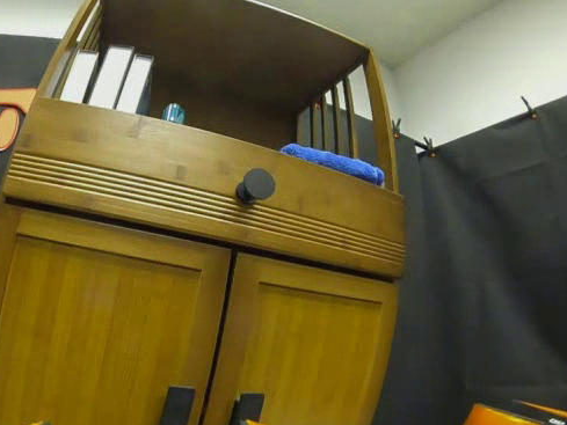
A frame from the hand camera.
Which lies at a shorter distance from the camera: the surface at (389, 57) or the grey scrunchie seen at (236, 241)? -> There isn't a grey scrunchie in this view.
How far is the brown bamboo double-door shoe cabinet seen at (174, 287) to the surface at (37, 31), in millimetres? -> 1115 mm
